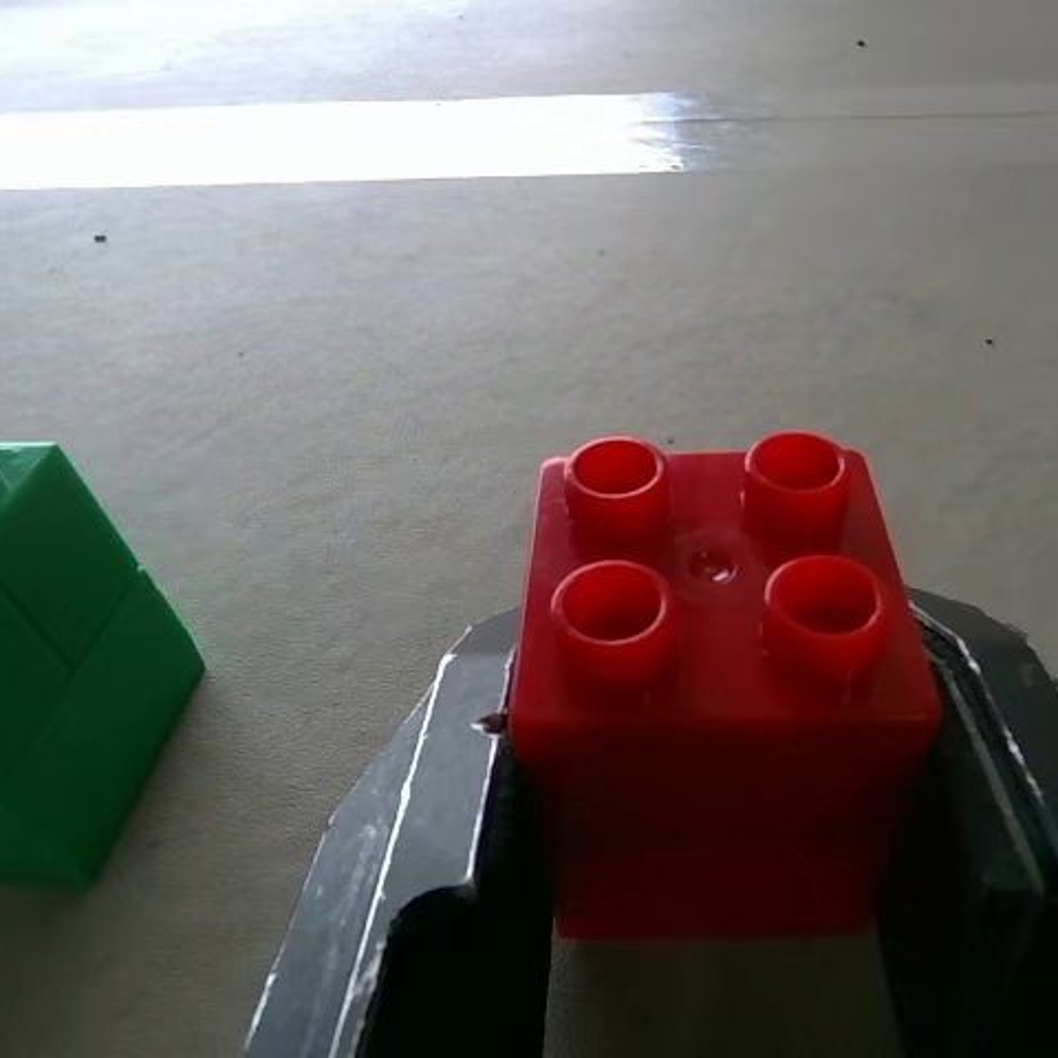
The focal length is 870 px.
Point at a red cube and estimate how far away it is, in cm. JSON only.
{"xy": [724, 706], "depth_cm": 6.3}
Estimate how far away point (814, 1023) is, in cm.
7.7
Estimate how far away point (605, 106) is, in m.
0.234
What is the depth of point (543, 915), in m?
0.073
